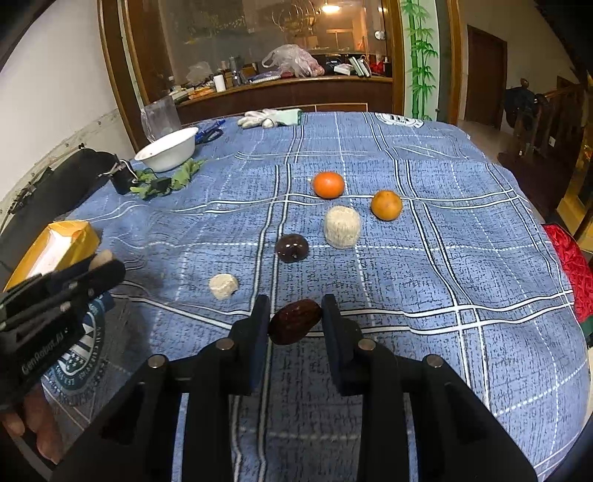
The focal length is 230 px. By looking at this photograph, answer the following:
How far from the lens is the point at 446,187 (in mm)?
242

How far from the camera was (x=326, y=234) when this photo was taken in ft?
0.65

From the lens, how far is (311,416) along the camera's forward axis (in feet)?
0.35

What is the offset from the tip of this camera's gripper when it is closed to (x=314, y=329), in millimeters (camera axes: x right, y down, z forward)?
(13, 22, 22)

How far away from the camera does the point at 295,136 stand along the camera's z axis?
41.6 cm

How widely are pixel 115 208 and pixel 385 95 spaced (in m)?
0.91

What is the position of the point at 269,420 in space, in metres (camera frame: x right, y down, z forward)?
(-0.015, 0.107, 0.108)

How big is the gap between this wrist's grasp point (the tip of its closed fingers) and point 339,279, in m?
0.06

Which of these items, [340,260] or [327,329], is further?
[340,260]

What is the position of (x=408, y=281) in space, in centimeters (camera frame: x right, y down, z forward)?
(9.2, 2.9, 16.5)

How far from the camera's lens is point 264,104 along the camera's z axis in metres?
0.77

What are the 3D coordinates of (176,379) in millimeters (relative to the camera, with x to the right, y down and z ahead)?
(-41, 47, 62)

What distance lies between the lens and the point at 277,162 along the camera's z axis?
13.24 inches

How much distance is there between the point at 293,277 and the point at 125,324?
168 mm

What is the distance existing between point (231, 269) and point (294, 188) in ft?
0.43

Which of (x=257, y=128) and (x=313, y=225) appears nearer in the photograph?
(x=313, y=225)

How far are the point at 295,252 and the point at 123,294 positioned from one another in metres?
0.19

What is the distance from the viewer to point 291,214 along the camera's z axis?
0.24m

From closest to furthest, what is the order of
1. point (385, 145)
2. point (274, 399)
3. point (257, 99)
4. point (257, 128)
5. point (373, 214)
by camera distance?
point (274, 399) → point (373, 214) → point (385, 145) → point (257, 128) → point (257, 99)

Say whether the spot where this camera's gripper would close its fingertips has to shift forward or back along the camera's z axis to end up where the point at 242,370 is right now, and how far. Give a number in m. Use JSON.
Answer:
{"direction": "back", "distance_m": 0.063}

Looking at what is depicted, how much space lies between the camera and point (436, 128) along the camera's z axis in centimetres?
39.6

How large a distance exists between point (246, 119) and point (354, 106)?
46.6 centimetres

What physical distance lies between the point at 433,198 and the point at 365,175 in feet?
0.30

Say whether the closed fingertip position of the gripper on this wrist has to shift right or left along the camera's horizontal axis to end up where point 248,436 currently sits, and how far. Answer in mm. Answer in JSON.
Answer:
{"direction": "left", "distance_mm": 28}

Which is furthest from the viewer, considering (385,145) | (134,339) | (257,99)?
(257,99)

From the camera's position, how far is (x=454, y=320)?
132 mm

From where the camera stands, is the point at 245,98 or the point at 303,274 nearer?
the point at 303,274
